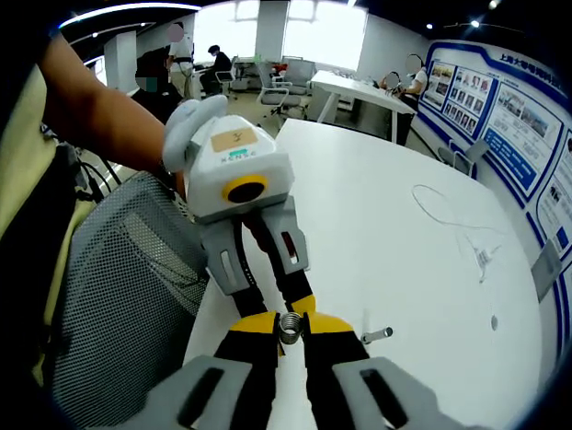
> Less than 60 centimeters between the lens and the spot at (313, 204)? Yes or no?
yes
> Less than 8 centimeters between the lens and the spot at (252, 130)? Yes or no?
no
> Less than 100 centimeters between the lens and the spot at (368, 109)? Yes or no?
no
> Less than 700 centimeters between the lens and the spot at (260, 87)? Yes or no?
yes
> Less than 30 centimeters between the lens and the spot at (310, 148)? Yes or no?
no
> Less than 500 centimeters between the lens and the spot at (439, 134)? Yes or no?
yes
